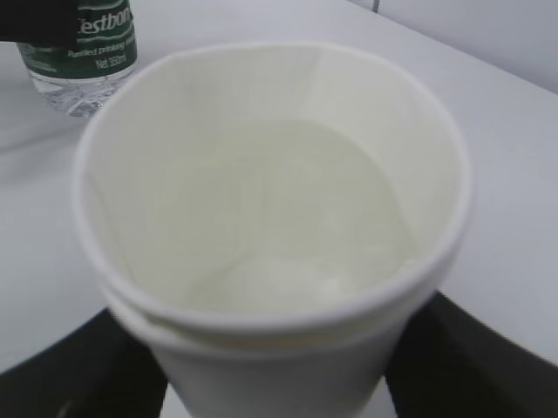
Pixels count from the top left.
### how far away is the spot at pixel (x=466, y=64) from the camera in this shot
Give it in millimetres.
Approx. 391mm.

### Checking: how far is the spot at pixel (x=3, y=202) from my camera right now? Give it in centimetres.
Approx. 24.3cm.

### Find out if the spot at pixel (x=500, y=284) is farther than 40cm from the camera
No.

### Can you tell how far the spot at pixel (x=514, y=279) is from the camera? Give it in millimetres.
Approx. 221mm.

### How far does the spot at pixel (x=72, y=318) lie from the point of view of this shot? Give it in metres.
Approx. 0.194m.

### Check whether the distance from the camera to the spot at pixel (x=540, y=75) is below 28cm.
No.

